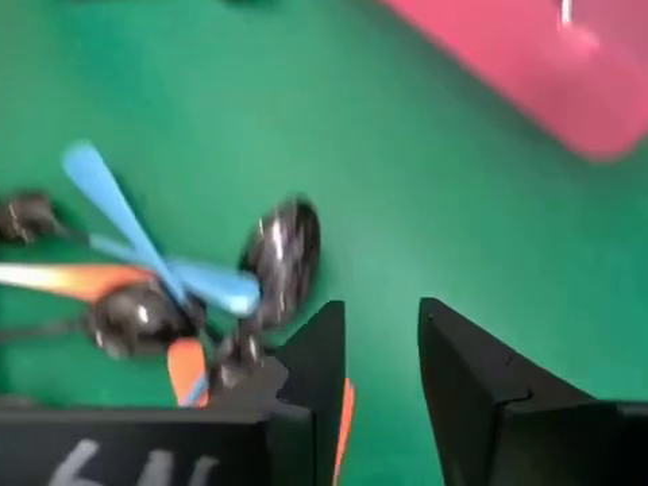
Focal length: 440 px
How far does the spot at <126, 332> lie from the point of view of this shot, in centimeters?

The camera is separated from the spot at <126, 332> by 21.3 cm.

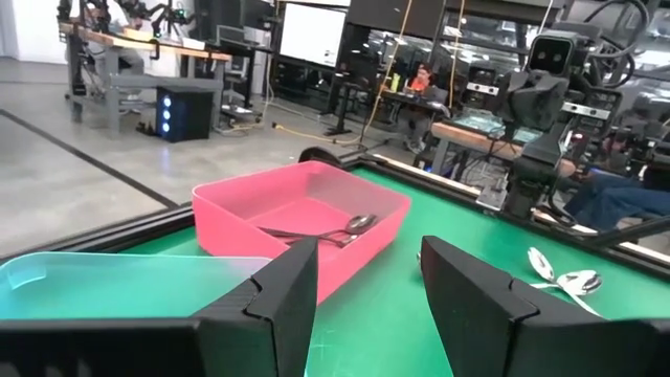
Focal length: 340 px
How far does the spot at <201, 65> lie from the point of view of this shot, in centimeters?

The camera is separated from the spot at <201, 65> by 338.6 cm.

